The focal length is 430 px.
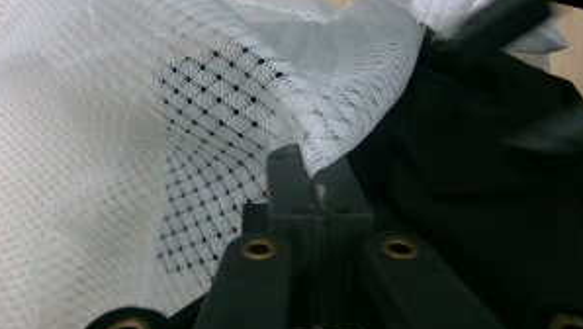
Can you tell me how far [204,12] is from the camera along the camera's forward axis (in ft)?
0.52

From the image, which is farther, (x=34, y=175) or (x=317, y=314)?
(x=34, y=175)

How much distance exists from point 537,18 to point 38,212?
0.27 m

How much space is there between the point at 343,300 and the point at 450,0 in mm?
190

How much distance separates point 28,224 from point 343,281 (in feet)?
0.77

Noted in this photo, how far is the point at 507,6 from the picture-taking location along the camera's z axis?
0.560 ft

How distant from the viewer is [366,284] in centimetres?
7.1

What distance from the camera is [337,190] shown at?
91 millimetres

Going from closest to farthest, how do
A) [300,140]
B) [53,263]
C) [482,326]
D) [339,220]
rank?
[482,326], [339,220], [300,140], [53,263]

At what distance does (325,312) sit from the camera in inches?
3.27

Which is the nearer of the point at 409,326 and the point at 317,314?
the point at 409,326

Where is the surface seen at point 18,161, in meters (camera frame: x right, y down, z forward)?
(-0.172, -0.002, 0.256)

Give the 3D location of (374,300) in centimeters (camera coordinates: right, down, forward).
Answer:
(1.3, 2.1, 6.8)

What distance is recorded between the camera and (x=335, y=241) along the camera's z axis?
0.264 feet

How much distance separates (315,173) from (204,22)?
9.1 cm

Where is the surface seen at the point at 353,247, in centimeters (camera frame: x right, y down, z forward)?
(1.1, 1.6, 8.1)

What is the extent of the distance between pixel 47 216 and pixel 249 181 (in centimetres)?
14.3

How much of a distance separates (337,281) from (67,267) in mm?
202

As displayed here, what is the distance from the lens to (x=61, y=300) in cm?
22.6

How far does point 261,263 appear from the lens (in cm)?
6.9

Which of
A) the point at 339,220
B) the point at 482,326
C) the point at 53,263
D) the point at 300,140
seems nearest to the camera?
the point at 482,326

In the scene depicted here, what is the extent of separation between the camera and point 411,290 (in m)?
0.06

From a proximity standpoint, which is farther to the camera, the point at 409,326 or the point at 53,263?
the point at 53,263
